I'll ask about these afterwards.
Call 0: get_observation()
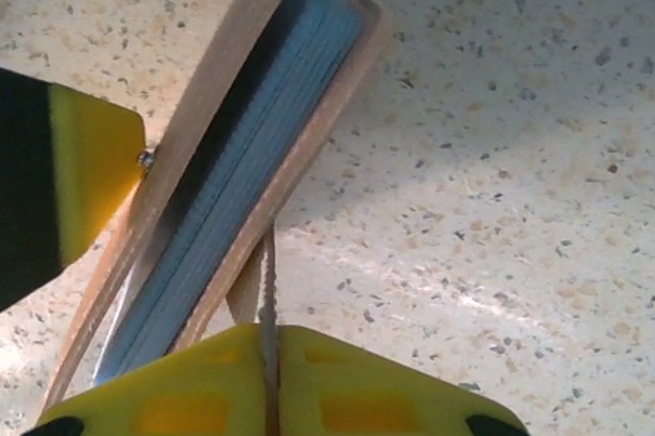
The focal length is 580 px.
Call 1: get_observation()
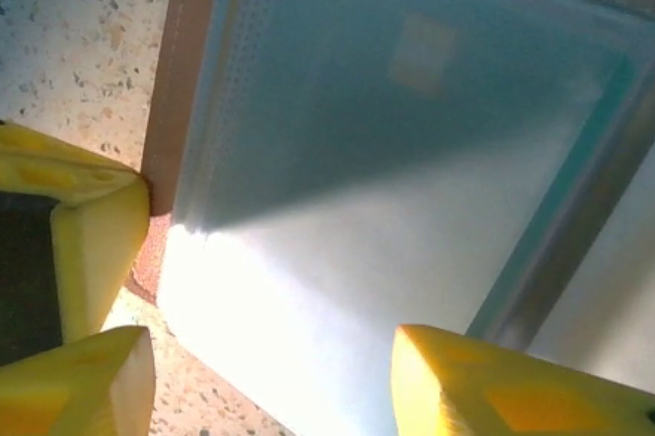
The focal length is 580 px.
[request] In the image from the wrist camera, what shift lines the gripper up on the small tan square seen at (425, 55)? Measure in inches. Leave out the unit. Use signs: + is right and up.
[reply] [+0.9, +1.8]
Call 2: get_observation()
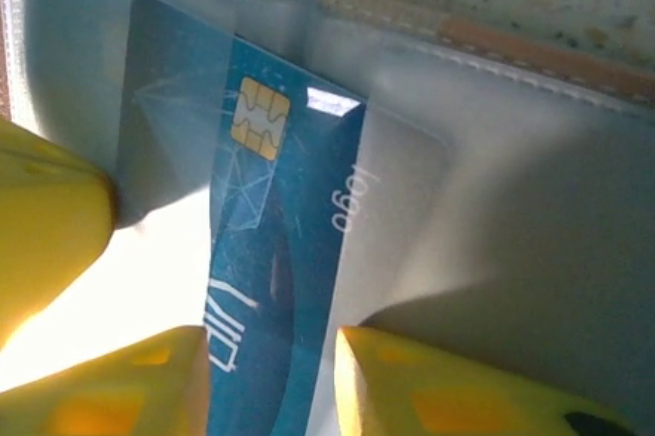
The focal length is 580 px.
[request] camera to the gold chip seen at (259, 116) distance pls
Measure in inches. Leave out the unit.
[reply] 3.7
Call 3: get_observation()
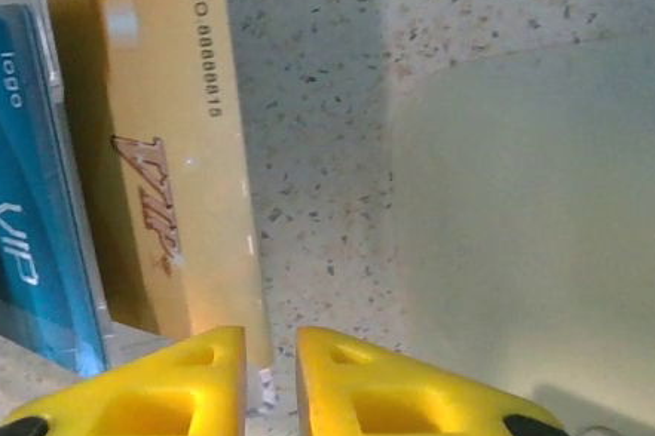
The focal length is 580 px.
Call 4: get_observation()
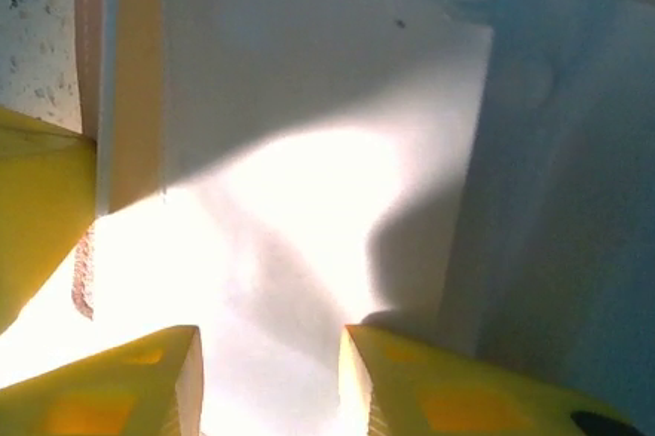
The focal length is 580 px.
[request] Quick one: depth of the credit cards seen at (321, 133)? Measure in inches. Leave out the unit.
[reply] 3.5
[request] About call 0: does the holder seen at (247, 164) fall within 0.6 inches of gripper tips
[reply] No
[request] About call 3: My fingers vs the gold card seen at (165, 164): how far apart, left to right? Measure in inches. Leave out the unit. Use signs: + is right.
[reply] -0.9
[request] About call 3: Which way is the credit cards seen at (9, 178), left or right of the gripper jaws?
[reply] left
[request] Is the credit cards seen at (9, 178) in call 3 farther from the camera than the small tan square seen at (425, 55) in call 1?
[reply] Yes
